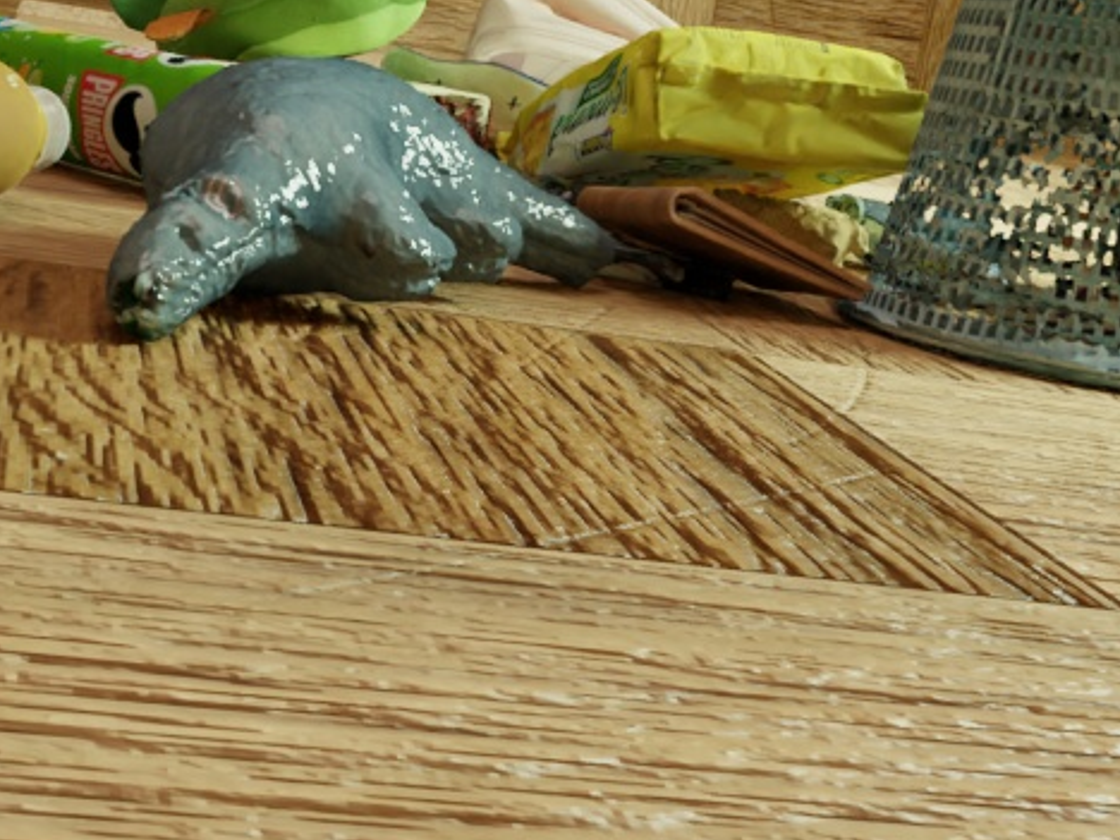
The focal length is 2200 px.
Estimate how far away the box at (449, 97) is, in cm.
124.2
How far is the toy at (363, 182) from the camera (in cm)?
87.3
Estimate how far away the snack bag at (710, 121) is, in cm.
119.7
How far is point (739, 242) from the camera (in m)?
1.03
